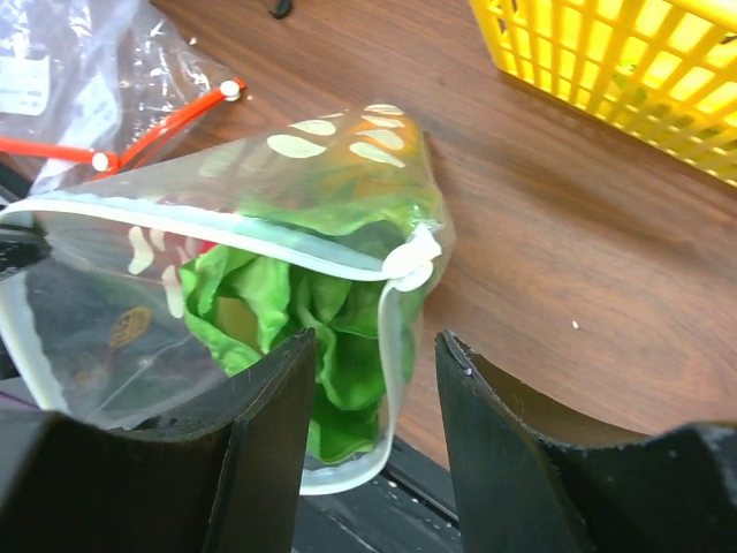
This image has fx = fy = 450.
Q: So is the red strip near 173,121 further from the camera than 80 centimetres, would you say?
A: no
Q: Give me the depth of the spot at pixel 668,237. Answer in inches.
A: 13.2 inches
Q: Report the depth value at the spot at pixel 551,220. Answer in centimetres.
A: 35.8 centimetres
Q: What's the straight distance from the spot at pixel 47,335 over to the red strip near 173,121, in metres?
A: 0.281 metres
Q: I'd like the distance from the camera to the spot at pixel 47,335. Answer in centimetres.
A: 18.4 centimetres
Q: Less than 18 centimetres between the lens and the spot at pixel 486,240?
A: no
